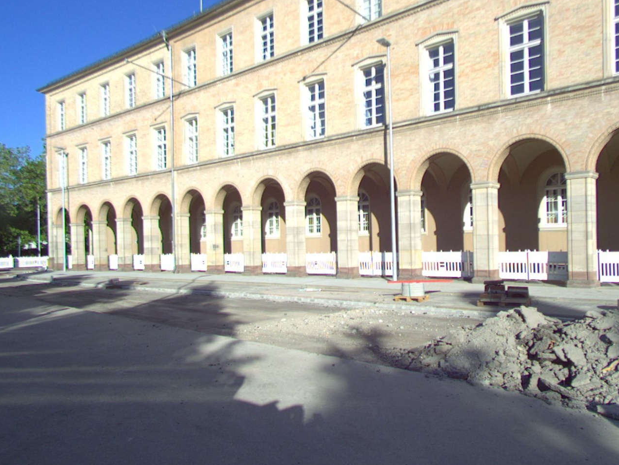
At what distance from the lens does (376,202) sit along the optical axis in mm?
23081

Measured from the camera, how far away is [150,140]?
30268 millimetres

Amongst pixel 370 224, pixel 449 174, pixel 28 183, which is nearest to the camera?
pixel 449 174

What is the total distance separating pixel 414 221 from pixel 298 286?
510cm

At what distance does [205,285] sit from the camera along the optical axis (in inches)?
846

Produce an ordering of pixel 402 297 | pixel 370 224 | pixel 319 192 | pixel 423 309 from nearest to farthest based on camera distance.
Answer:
1. pixel 423 309
2. pixel 402 297
3. pixel 370 224
4. pixel 319 192

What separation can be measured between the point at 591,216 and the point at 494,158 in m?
3.54

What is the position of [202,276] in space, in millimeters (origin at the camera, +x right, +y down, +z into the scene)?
(-5566, 2251, 25712)

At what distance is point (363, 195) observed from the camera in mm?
24158

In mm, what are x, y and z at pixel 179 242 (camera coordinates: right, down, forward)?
(-7459, 568, 28502)

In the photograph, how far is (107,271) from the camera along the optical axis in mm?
34616

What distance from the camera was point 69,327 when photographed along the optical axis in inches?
397

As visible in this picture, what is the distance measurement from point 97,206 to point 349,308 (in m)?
26.2

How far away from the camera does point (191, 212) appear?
32.8m

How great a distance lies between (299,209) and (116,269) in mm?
17956

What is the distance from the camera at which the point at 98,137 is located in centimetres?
3421

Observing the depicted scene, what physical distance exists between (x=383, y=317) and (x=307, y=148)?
37.9 feet

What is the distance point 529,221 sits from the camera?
18221mm

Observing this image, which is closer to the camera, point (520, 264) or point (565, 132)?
point (565, 132)

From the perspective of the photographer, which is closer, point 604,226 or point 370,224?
point 604,226

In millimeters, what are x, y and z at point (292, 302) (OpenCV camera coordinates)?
(-550, 2204, 15867)

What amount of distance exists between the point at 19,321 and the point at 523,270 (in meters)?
14.6

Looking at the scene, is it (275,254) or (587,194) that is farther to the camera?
(275,254)
